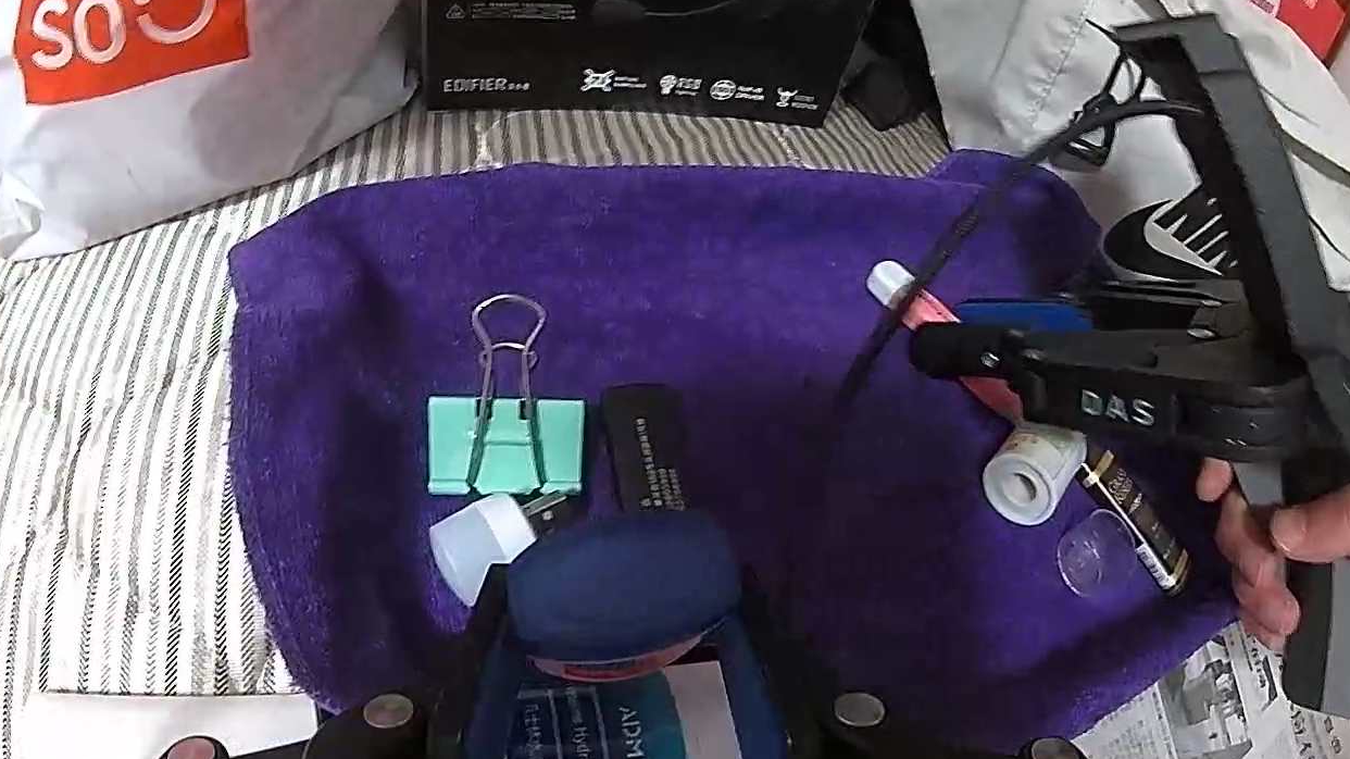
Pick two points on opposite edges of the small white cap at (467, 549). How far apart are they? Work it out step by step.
Actual size ≈ 2.5 cm
Edges: (441, 576), (516, 500)
Apparent size = √((516 − 441)² + (576 − 500)²) = 107 px
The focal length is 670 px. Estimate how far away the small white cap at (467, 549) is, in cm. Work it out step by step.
Depth = focal length × actual size / apparent size = 670 × 2.5 / 107 = 15.7 cm
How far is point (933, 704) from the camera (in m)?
0.16
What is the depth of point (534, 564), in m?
0.10
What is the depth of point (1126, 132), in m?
0.23
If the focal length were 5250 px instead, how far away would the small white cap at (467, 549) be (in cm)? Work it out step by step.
Depth = focal length × actual size / apparent size = 5250 × 2.5 / 107 = 122.7 cm
